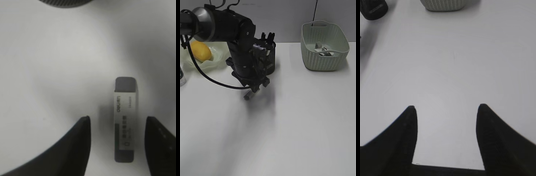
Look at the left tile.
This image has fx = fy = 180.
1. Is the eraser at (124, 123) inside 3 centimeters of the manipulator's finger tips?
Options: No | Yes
Yes
